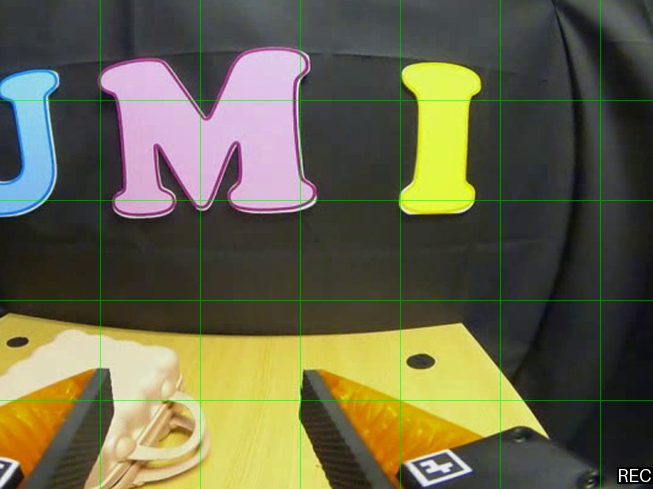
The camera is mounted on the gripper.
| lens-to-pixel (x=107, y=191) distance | 0.596 m |
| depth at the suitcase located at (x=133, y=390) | 0.395 m |
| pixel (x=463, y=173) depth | 0.694 m |
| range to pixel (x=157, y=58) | 0.525 m |
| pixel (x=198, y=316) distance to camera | 0.760 m |
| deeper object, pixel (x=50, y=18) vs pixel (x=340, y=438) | pixel (x=50, y=18) |
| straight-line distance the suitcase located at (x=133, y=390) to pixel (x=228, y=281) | 0.346 m |
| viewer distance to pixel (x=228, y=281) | 0.717 m |
